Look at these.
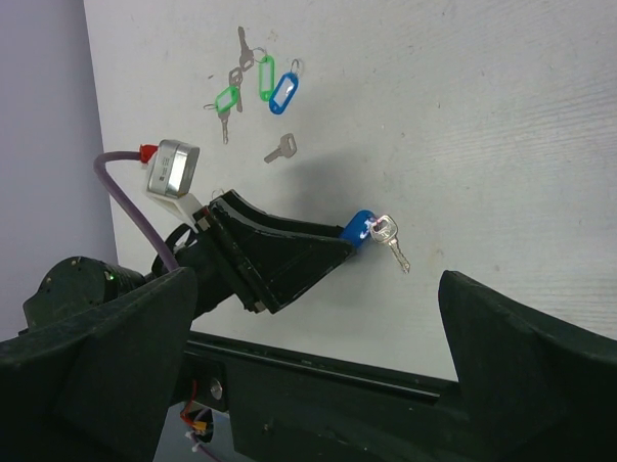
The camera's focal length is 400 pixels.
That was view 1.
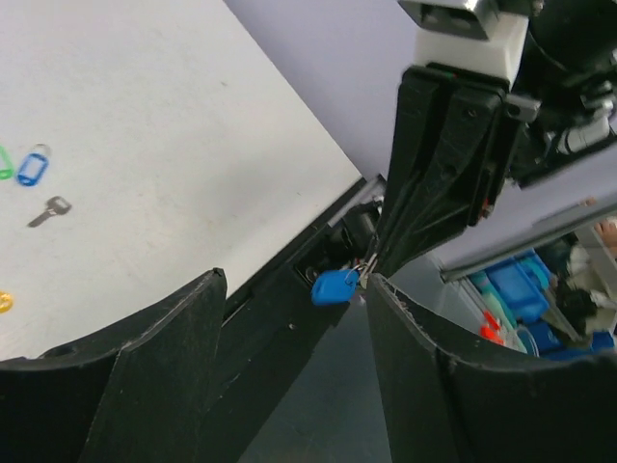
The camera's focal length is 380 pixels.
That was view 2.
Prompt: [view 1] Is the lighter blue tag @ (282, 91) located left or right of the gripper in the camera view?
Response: left

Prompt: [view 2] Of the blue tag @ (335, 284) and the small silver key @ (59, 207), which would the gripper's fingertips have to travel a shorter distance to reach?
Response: blue tag

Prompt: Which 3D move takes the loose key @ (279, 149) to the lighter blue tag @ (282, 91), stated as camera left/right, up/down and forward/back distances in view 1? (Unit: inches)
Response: right by 0.2, up by 2.3, back by 0.5

